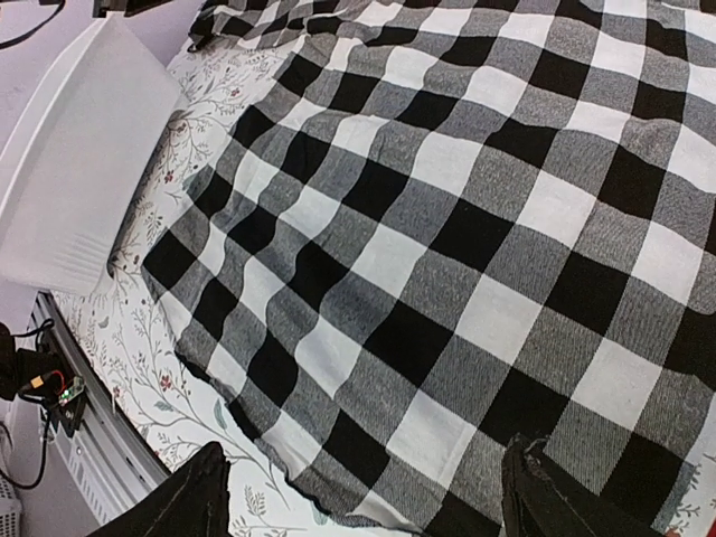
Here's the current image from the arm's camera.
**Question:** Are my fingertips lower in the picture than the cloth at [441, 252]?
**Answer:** yes

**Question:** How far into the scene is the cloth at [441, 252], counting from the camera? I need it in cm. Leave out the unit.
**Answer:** 23.1

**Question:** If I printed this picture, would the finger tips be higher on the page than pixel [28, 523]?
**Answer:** yes

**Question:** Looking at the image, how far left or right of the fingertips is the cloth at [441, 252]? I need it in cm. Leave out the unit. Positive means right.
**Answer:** +4.9

